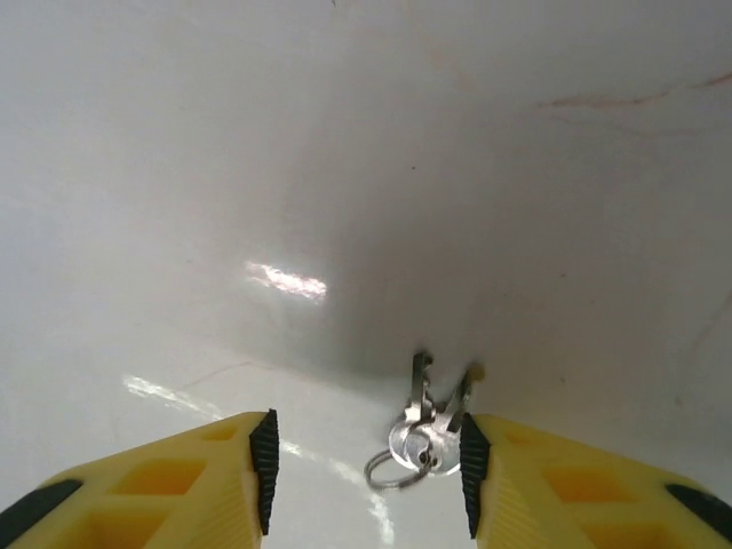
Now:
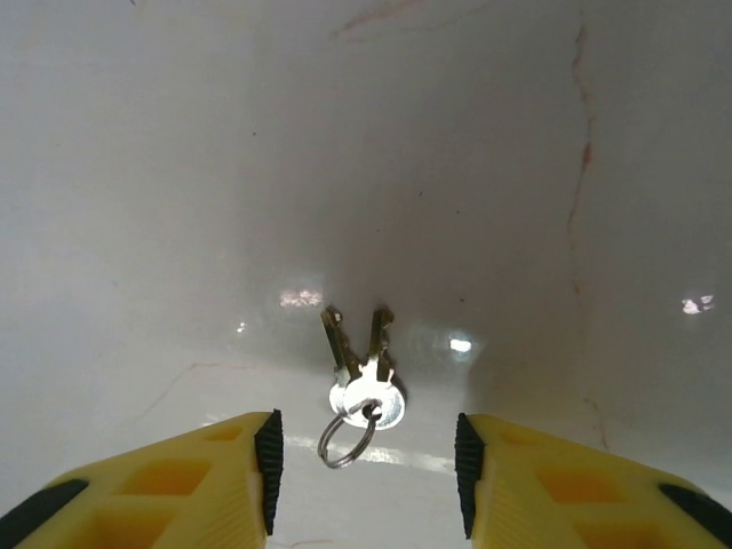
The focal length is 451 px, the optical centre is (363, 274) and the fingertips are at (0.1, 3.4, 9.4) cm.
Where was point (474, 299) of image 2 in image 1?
[573, 380]
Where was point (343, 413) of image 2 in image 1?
[399, 452]
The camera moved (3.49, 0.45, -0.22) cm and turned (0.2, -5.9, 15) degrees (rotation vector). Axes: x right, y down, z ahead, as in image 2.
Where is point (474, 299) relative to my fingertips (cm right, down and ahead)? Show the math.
Same point in image 1: (573, 380)
Lens distortion: small
Corrected for the turn = (573, 380) rotated by (-0.2, 5.9, -15) degrees = (655, 320)
Shift in x = 655 - 474 = 181 px
Pixels from centre = 655 - 363 = 292 px
Depth = (focal length × move right - pixels from centre × move ahead) / shift = (451 × 3.49 - 292 × (-0.22)) / 181 = (1573.99 - (-64.24)) / 181 = 1638.23 / 181 = 9.1 cm
Right of the camera = (x - centre x) × depth / focal length = (474 - 363) × 9.1 / 451 = 2.2 cm
Down from the camera = (y - centre y) × depth / focal length = (299 - 274) × 9.1 / 451 = 0.5 cm
From the fingertips = (right, down, depth) - fingertips = (2.2, 0.5, 9.1) - (0.1, 3.4, 9.4) = (2.1, -2.9, -0.3) cm
If I closed now, would that point be between the fingertips? no
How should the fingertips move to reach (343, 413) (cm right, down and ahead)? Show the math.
Same point in image 1: (399, 452)
Lens distortion: small
Corrected for the turn = (399, 452) rotated by (-0.2, 5.9, -15) degrees = (492, 435)
Shift in x = 492 - 343 = 149 px
Pixels from centre = 492 - 363 = 129 px
Depth = (focal length × move right - pixels from centre × move ahead) / shift = (451 × 3.49 - 129 × (-0.22)) / 149 = (1573.99 - (-28.38)) / 149 = 1602.37 / 149 = 10.8 cm
Right of the camera = (x - centre x) × depth / focal length = (343 - 363) × 10.8 / 451 = -0.5 cm
Down from the camera = (y - centre y) × depth / focal length = (413 - 274) × 10.8 / 451 = 3.3 cm
From the fingertips = (right, down, depth) - fingertips = (-0.5, 3.3, 10.8) - (0.1, 3.4, 9.4) = (-0.6, -0.1, 1.4) cm
If I closed now, would that point be between the fingertips? maybe
